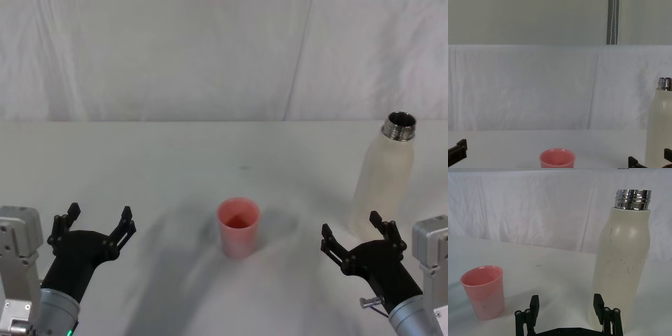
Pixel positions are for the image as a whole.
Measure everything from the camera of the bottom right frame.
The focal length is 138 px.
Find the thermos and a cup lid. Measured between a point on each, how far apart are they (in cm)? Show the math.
Thermos: at (622, 259), depth ≈ 17.4 cm
Cup lid: at (483, 291), depth ≈ 22.3 cm
Difference in the image plane ≈ 21.1 cm
Depth difference = 22.3 − 17.4 = 4.9 cm
Total distance = √(difference in the image plane² + depth difference²) = √(21.1² + 4.9²) = 21.7 cm
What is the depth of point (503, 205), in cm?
65.5
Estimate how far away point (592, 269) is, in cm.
43.7
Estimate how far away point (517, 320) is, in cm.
13.9
